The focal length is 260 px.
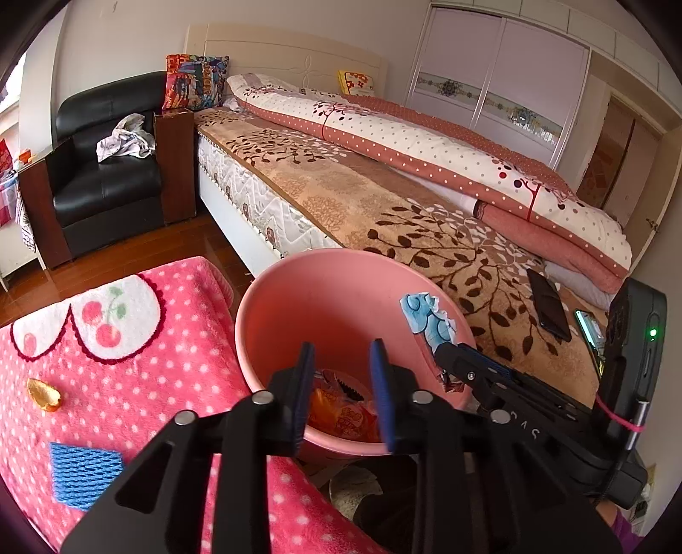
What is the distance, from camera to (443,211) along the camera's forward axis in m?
0.487

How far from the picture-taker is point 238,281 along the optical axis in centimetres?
93.2

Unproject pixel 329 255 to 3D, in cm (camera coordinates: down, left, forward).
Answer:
(-2.9, 1.4, 30.1)

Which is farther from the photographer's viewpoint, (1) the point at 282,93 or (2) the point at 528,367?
(1) the point at 282,93

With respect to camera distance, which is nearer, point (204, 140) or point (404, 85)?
point (204, 140)

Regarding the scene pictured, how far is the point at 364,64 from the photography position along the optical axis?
1737mm

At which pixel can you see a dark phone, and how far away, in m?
(550, 309), 0.320 m

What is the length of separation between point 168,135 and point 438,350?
121.7cm

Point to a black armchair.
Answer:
(106, 180)

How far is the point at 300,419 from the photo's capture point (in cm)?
7.7

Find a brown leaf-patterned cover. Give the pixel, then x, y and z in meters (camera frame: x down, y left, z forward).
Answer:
[384, 205], at (-0.138, -0.079, 0.463)

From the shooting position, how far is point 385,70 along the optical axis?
1.912 meters

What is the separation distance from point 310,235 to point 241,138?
50.1 cm

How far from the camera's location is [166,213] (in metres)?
1.025

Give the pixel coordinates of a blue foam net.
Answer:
[82,472]

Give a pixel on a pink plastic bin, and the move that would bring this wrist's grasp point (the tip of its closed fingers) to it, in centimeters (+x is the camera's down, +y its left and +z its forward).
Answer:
(299, 307), offset (-0.3, 5.0, 17.7)

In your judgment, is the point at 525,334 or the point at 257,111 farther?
the point at 257,111

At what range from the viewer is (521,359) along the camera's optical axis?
0.264 meters

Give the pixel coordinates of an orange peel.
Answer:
[42, 394]

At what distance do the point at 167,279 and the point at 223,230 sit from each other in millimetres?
802

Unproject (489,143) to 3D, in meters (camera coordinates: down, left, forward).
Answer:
(-0.798, -0.856, 1.196)

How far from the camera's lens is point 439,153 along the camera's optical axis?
19.46 inches

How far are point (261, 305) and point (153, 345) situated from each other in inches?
4.54
